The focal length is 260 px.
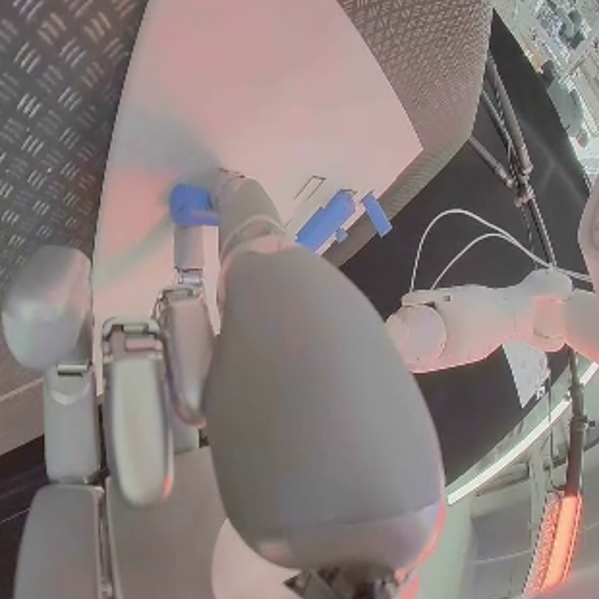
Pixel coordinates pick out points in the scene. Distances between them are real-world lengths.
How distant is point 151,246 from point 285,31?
115 mm

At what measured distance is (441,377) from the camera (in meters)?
1.028

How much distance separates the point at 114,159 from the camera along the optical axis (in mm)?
80

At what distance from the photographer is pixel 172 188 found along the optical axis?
112 millimetres

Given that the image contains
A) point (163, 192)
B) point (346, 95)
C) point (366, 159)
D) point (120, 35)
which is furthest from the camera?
point (366, 159)

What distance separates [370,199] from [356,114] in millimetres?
135

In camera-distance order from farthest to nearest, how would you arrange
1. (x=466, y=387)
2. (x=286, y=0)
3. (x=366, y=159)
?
(x=466, y=387) → (x=366, y=159) → (x=286, y=0)

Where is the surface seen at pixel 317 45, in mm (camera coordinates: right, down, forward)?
(14, -95, 102)

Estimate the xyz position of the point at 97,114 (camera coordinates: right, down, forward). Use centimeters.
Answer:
(-7.3, -5.7, 6.7)

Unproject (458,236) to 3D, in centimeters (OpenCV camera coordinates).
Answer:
(51.0, -15.0, 75.3)

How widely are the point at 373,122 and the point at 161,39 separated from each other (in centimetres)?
17.0

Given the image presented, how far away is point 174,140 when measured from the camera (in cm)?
9.4

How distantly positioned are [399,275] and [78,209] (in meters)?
0.865

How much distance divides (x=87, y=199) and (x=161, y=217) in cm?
4.0

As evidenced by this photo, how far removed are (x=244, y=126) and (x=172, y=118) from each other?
38mm

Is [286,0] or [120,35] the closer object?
[120,35]

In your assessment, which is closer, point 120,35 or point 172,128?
point 120,35

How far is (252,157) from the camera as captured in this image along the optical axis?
133 mm

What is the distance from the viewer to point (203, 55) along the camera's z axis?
74 millimetres

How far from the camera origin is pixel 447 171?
2.310ft

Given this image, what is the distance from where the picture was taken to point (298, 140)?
146 mm

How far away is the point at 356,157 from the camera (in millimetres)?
212

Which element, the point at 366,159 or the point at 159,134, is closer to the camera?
the point at 159,134
